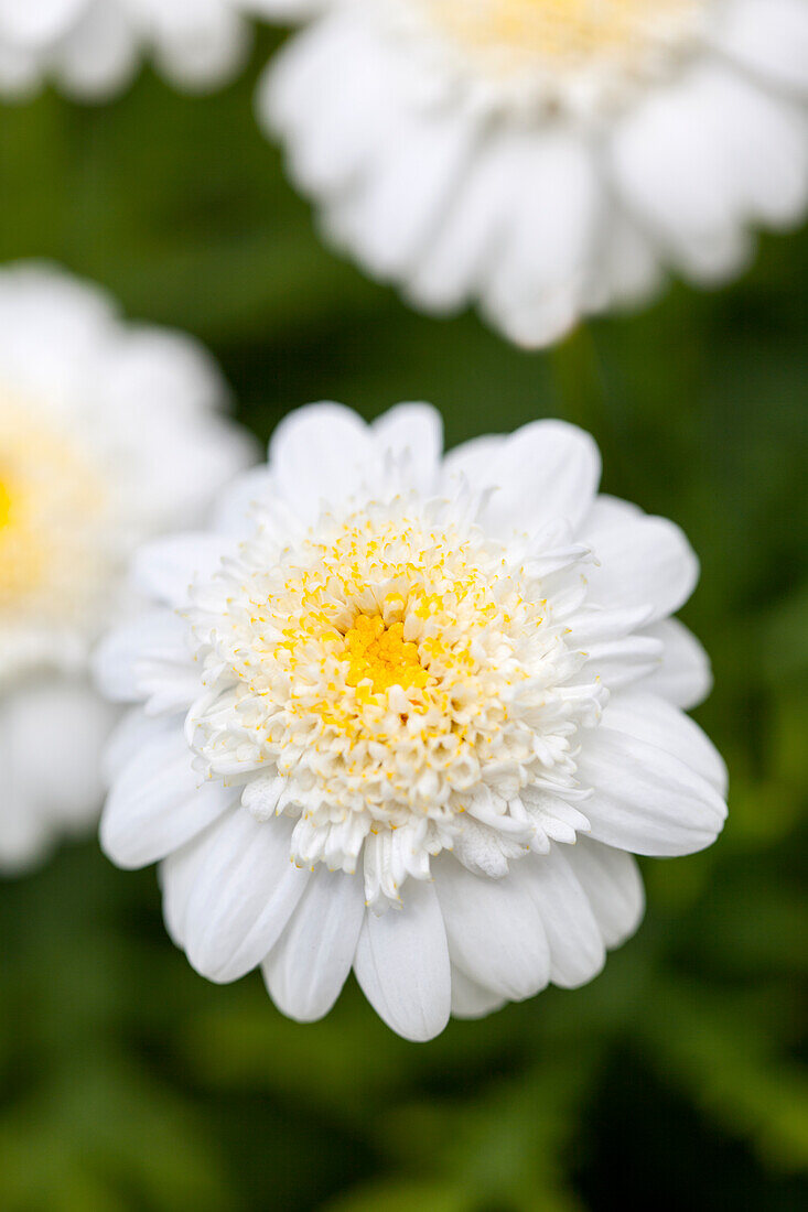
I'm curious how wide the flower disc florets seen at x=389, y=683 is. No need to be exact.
3 cm
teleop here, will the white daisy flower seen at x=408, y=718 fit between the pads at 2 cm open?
no
